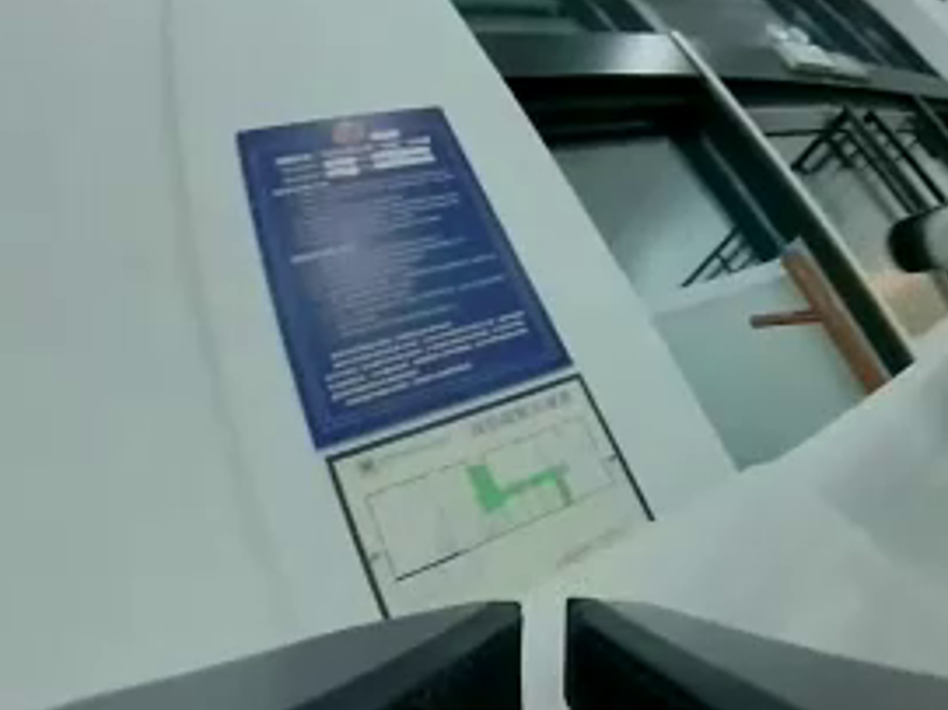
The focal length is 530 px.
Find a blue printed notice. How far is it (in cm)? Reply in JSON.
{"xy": [411, 313], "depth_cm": 58.8}
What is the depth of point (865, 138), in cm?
189.3
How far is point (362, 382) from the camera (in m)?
0.535
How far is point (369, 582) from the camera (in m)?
0.452
